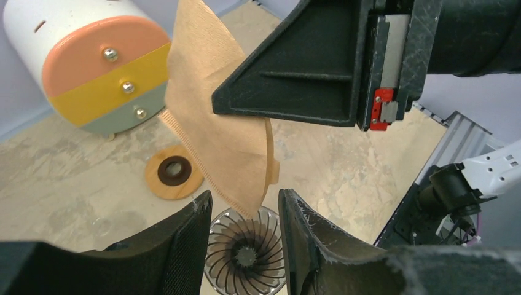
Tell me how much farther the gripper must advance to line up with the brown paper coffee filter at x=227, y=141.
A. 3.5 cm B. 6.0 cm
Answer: A
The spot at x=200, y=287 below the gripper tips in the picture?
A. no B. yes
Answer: B
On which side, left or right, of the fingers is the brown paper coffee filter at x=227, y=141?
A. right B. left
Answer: B
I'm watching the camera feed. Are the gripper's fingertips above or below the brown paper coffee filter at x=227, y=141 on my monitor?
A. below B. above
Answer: A
